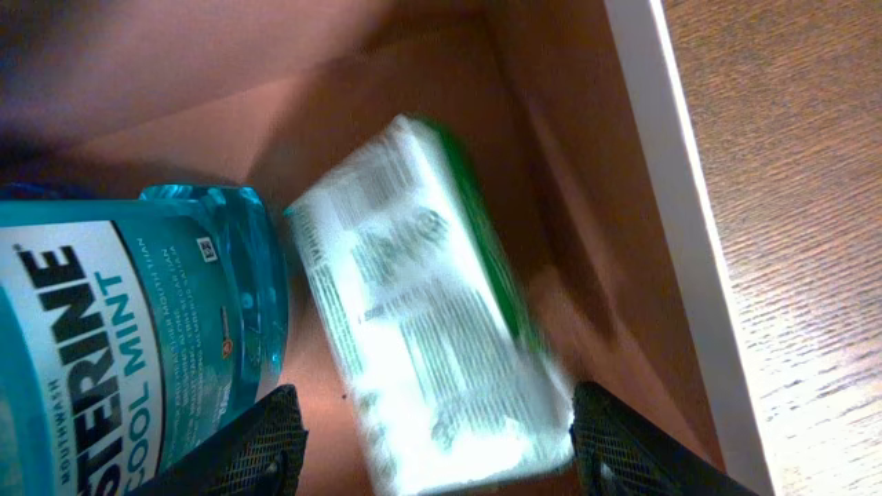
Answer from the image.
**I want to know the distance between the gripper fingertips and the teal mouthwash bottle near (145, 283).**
6.0 cm

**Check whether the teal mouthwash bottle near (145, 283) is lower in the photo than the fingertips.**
no

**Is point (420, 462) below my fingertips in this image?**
yes

